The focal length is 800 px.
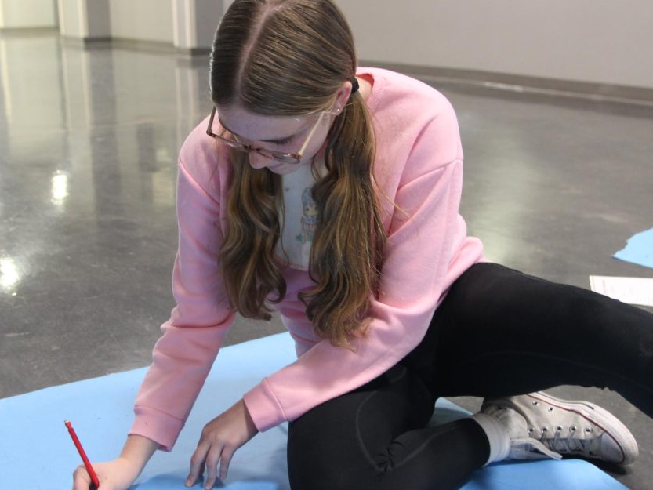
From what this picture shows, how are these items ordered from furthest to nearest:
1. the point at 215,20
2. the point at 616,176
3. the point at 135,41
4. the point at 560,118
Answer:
the point at 135,41
the point at 215,20
the point at 560,118
the point at 616,176

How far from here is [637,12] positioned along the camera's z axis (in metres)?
4.37

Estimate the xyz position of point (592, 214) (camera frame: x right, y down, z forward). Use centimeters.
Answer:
(78, -9, 243)

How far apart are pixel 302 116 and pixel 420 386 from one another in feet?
1.47

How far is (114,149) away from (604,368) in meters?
2.69

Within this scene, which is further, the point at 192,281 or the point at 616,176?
the point at 616,176

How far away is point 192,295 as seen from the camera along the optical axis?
107cm

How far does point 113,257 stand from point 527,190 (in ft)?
4.62

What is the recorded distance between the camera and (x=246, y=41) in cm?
85

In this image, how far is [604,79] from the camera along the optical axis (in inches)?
182

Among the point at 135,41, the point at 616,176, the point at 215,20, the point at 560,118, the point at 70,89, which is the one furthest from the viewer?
the point at 135,41

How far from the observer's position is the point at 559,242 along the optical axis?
7.07 feet

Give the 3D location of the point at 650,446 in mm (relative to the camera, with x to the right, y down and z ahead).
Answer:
(495, 310, 1254)

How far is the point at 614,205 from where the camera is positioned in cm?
253

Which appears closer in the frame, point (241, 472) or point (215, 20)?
point (241, 472)

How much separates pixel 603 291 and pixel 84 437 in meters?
1.16

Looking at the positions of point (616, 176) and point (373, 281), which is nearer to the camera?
point (373, 281)

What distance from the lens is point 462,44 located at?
5.35 meters

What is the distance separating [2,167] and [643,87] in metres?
3.35

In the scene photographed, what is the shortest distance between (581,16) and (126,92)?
2714 millimetres

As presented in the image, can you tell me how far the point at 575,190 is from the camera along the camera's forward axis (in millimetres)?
2704

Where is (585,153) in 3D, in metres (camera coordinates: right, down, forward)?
(1.03, -0.36, 3.27)

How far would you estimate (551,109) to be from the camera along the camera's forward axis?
437 centimetres
